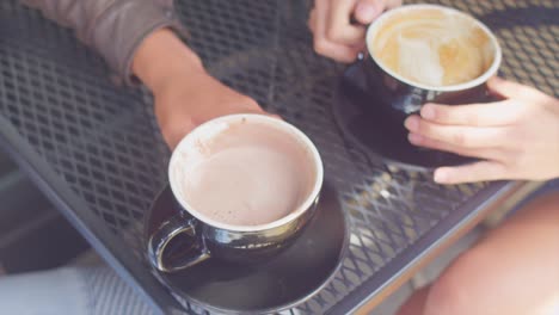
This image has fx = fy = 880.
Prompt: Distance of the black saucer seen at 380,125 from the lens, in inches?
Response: Approx. 25.0 inches.

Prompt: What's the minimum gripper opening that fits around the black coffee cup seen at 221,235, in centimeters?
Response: Approx. 8.9 centimeters.

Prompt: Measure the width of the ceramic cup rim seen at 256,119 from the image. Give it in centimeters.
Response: Approx. 9.9 centimeters.

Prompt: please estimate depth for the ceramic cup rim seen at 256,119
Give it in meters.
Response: Approx. 0.574 meters.

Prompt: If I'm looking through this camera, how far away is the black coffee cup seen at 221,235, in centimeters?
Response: Approx. 52.0 centimeters.

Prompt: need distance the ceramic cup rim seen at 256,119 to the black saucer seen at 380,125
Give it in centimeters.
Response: Approx. 10.7 centimeters.

